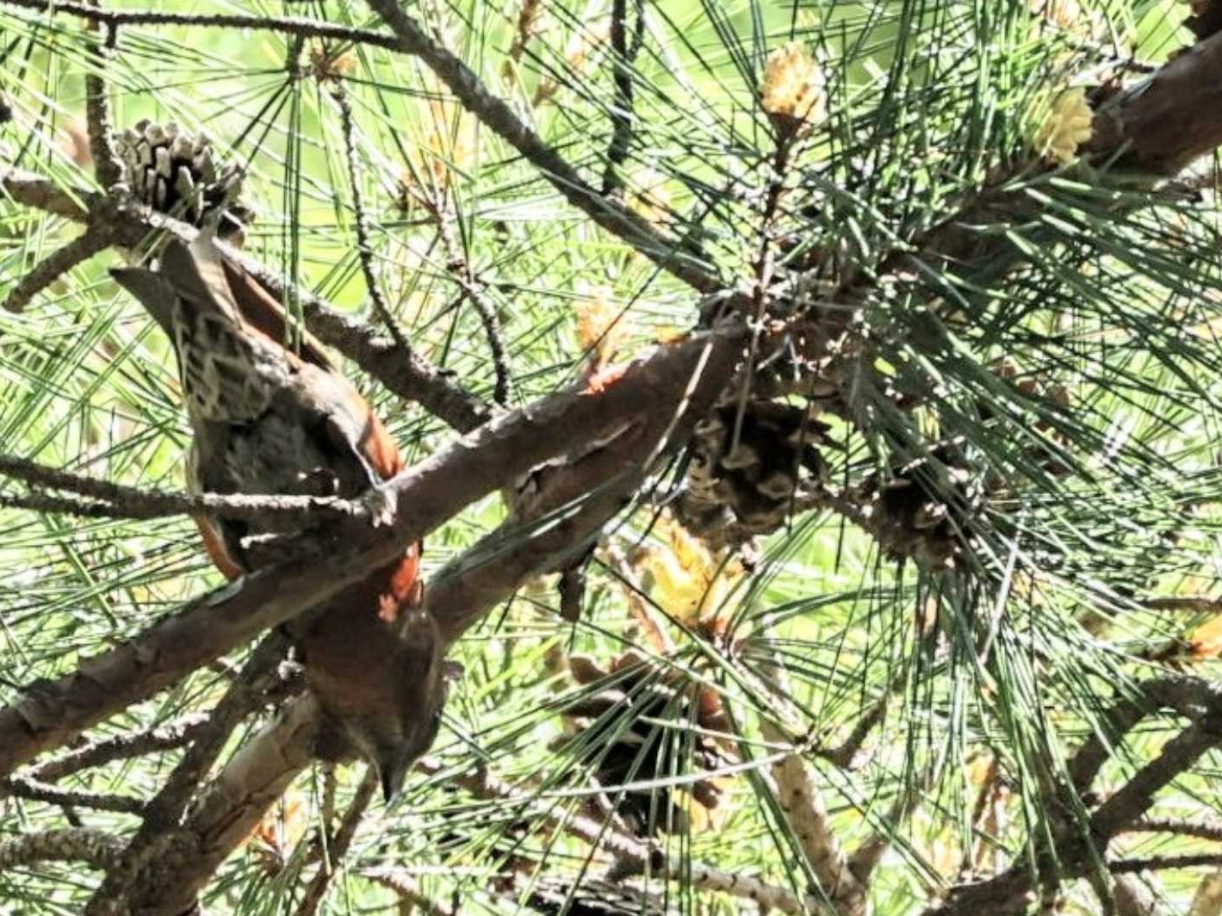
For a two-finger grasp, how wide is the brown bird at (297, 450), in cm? 5cm.
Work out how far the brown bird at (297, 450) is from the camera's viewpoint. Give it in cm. 83cm.
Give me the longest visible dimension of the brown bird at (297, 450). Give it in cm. 15cm.
